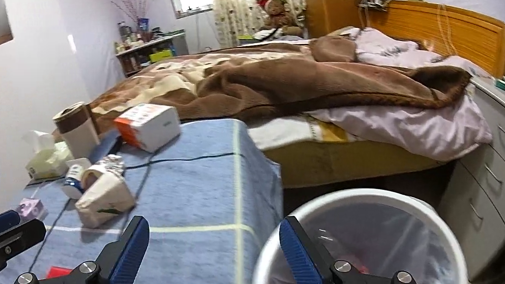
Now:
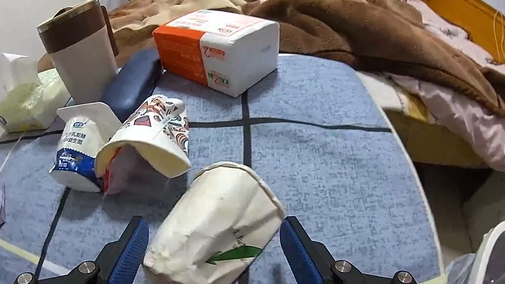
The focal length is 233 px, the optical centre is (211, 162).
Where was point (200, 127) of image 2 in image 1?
[130, 168]
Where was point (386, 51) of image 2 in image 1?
[297, 94]
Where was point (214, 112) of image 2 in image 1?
[137, 161]
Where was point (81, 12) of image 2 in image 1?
[75, 112]
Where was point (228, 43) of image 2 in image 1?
[139, 126]
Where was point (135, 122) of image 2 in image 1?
[95, 164]
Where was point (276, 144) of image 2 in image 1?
[159, 171]
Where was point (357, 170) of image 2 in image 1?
[193, 176]
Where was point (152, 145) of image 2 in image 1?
[99, 171]
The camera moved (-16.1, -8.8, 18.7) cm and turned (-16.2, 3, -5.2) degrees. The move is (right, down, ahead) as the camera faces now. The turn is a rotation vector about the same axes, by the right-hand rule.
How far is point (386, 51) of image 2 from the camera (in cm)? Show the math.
Same point in image 1: (297, 94)
Lens distortion: too large to triangulate
Depth by eye ≈ 37.6 cm
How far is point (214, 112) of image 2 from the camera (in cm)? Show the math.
Same point in image 1: (137, 161)
Lens distortion: small
Corrected for the turn = (137, 161) rotated by (16.2, -3, 5.2) degrees = (123, 85)
Parallax in x = 123 − 214 = -91 px
Pixels from centre = 123 − 211 = -88 px
Depth = (focal length × move right − pixels from centre × move ahead) ÷ parallax = (233 × (-16.1) − (-88) × 18.7) ÷ (-91) = (-3751.3 − (-1645.6)) ÷ (-91) = -2105.7 ÷ (-91) = 23.1 cm
